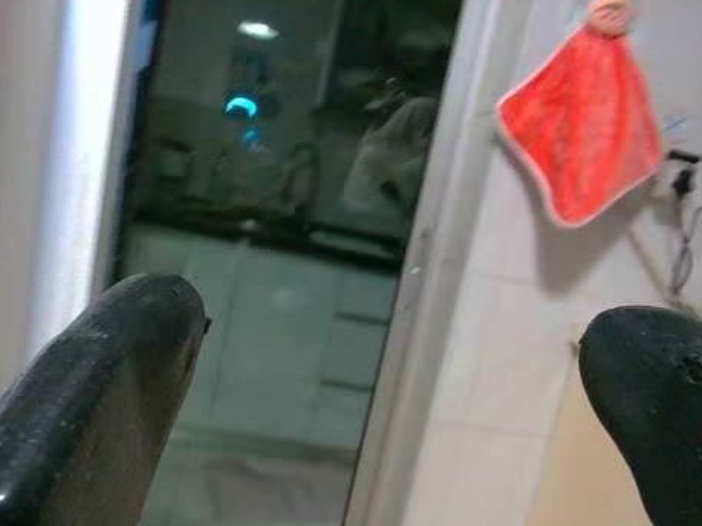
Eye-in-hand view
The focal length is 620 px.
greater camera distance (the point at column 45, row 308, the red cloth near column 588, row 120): The red cloth near column 588, row 120
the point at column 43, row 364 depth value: 7 cm
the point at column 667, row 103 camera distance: 95 cm
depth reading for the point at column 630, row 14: 93 cm
